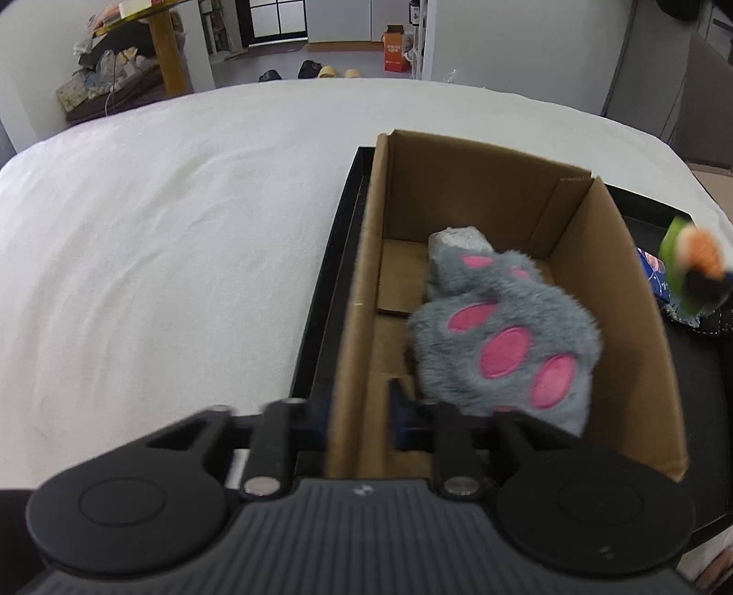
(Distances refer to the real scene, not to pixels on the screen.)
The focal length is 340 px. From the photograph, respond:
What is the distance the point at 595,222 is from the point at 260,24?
3.274m

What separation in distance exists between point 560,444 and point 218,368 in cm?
20.8

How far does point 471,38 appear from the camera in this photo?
3.458ft

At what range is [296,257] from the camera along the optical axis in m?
0.273

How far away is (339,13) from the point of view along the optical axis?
69.61 inches

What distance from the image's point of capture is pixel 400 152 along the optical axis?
0.653ft

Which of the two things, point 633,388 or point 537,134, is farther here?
point 537,134

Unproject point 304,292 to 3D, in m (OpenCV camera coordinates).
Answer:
(-0.043, -0.010, 0.252)

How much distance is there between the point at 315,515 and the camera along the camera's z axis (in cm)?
5.1

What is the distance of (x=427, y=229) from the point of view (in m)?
0.244

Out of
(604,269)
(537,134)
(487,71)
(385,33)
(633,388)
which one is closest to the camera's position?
(633,388)

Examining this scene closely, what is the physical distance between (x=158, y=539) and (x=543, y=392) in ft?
0.463

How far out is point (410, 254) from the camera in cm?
24.7

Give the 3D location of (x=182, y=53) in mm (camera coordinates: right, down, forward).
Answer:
(-807, -1132, 1060)

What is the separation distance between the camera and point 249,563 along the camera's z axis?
0.128ft

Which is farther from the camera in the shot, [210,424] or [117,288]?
[117,288]

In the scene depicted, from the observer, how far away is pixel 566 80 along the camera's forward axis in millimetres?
1098

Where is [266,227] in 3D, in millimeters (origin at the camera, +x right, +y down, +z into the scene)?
(-86, -71, 296)

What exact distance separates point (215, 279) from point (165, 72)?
1.013m

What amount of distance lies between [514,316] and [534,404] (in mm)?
42

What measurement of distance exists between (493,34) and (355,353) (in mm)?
1563

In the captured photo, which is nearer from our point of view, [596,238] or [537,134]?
[596,238]

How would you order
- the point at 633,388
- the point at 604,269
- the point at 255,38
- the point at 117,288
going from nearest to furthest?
the point at 633,388, the point at 604,269, the point at 117,288, the point at 255,38
